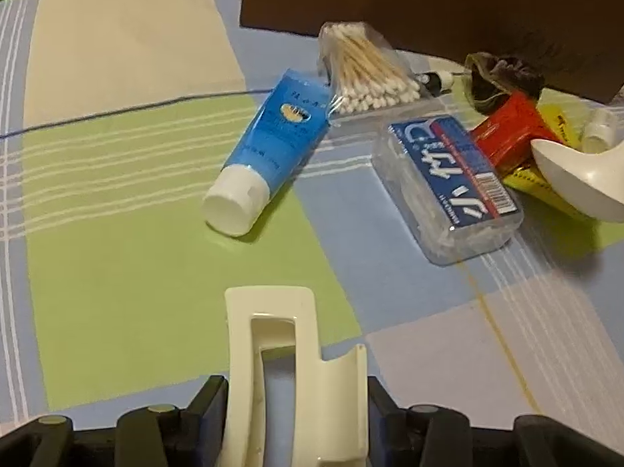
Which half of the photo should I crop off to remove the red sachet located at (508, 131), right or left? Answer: right
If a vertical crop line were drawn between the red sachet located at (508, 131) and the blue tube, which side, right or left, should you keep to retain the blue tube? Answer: left
